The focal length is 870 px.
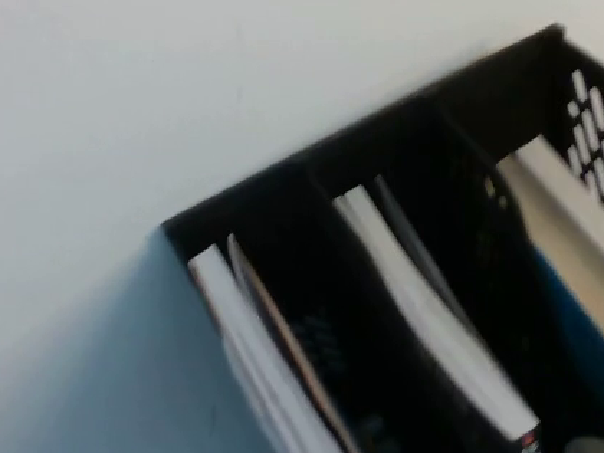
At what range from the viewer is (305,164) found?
526 millimetres

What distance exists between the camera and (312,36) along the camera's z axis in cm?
48.1

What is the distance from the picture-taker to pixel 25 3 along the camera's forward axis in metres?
0.396

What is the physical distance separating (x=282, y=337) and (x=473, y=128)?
0.210 metres

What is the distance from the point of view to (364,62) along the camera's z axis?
1.672 ft

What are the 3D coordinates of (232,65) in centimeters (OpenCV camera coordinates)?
(-3.7, -8.5, 46.6)

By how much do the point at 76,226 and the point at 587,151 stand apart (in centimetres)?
33.7

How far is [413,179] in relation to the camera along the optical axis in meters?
0.575

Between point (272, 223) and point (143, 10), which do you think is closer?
point (143, 10)

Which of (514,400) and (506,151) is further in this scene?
(506,151)

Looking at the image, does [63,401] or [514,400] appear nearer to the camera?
[514,400]

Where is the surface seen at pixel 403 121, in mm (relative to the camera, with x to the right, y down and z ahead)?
(63, -65, 543)

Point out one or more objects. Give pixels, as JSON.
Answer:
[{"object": "book", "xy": [292, 429]}]

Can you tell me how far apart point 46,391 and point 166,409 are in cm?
9.4

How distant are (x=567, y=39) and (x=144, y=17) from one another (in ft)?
0.964

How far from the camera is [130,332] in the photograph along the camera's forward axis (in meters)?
0.542

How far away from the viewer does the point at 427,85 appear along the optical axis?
548mm

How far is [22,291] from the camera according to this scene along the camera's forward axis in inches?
19.02
